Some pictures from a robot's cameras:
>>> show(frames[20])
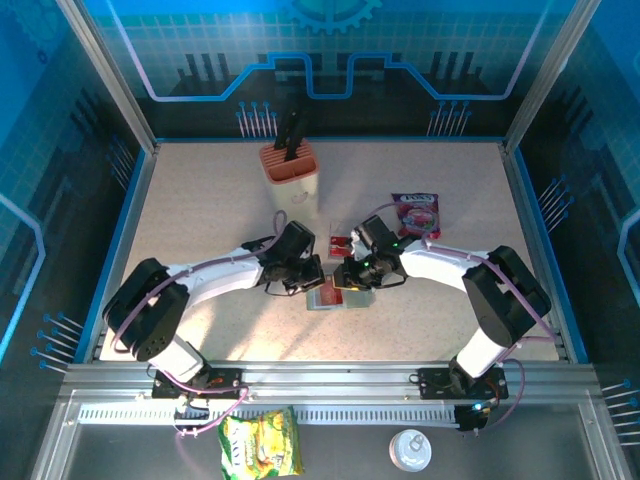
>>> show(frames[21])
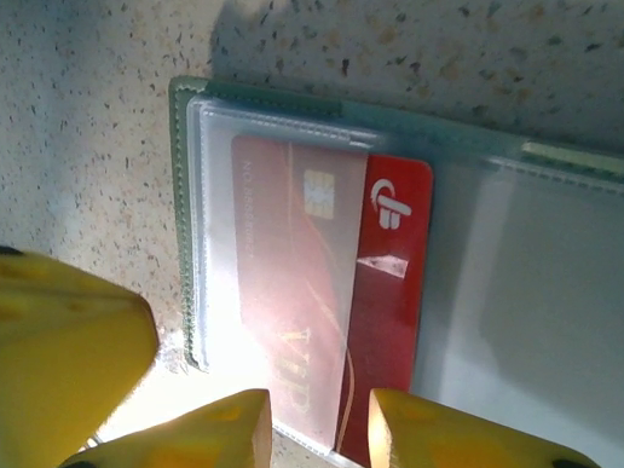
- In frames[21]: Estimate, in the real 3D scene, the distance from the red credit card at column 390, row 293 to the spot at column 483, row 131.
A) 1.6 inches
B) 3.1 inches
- A
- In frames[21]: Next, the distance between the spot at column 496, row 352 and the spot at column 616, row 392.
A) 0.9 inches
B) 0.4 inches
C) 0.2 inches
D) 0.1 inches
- A
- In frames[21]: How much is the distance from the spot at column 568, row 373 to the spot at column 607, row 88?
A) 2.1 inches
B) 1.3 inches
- A
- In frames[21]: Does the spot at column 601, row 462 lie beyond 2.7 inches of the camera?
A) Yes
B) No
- A
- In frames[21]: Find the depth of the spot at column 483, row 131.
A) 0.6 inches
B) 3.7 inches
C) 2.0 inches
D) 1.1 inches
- B
